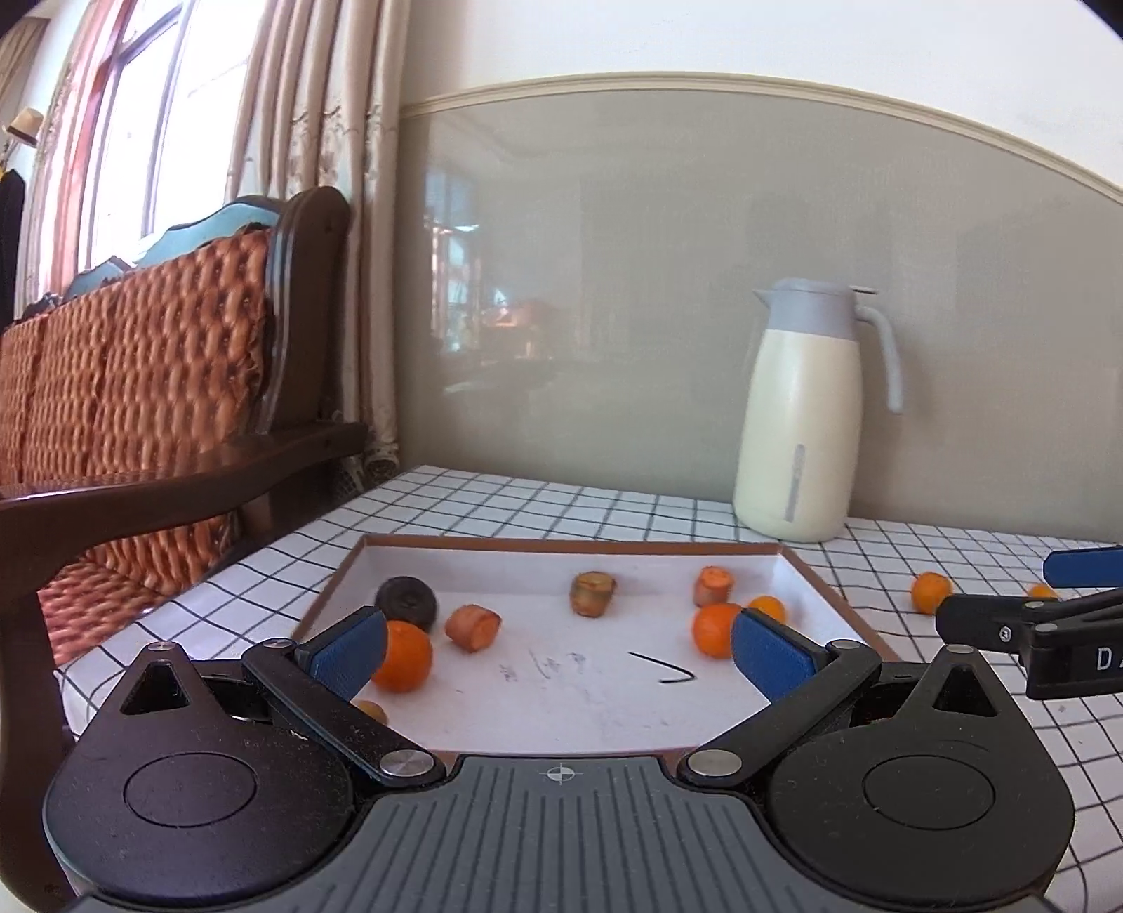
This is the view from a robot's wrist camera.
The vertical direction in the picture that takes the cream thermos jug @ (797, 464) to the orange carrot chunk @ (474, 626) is down.
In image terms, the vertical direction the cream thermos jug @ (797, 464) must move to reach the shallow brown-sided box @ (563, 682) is down.
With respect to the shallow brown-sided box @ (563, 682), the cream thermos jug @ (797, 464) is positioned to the right in the frame.
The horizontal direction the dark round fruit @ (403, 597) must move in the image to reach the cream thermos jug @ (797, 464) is right.
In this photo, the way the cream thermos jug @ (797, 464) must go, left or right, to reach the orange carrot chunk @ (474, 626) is left.
